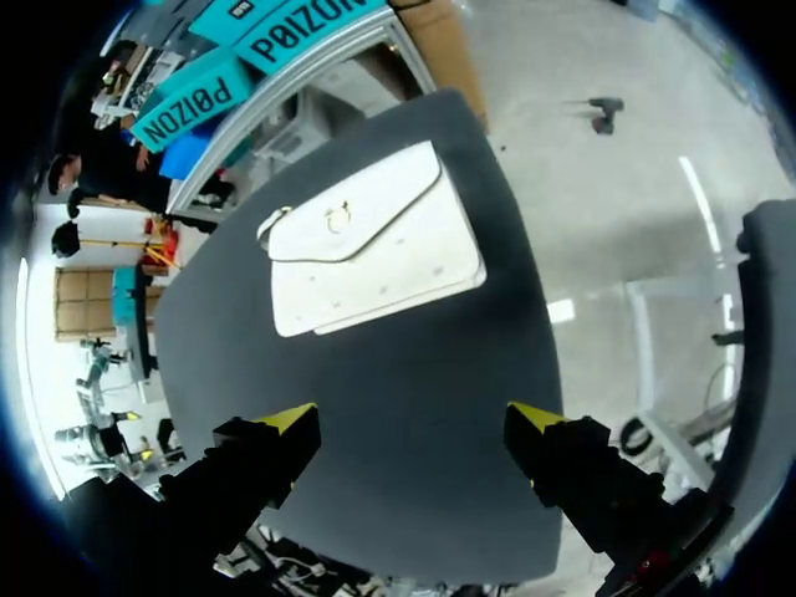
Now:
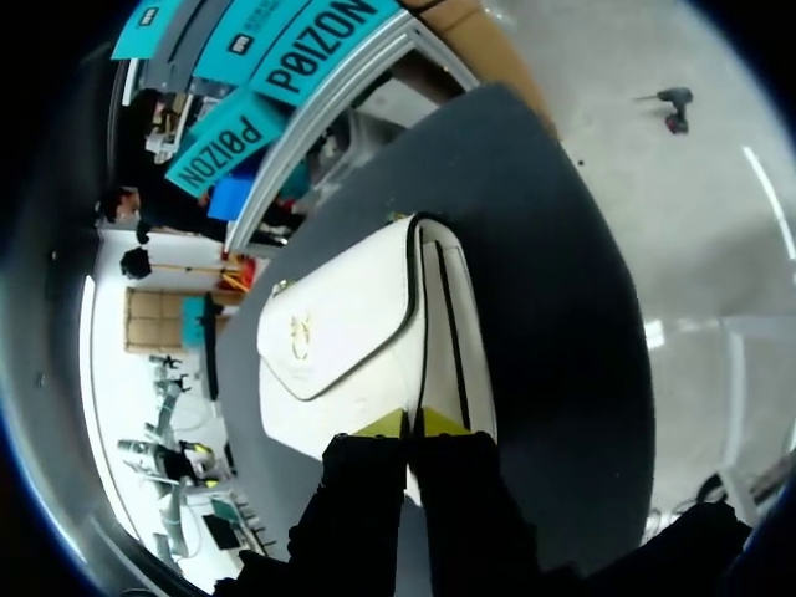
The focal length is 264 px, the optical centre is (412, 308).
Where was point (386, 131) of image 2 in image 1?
[328, 105]
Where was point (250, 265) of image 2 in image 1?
[174, 238]
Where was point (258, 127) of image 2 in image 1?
[230, 89]
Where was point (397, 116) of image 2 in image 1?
[345, 93]
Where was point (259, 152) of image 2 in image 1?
[223, 113]
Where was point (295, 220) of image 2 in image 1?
[224, 188]
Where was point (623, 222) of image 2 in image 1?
[536, 200]
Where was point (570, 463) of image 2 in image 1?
[493, 295]
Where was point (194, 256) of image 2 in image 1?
[119, 231]
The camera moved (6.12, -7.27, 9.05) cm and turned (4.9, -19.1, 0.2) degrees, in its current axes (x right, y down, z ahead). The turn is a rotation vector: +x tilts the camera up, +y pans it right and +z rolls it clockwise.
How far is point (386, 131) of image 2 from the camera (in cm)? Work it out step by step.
Match in image 1: (328, 105)
Lens distortion: too large to triangulate
Depth ≈ 103.5 cm
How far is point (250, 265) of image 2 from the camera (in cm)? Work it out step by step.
Match in image 1: (174, 238)
Lens distortion: too large to triangulate
Depth ≈ 287.3 cm
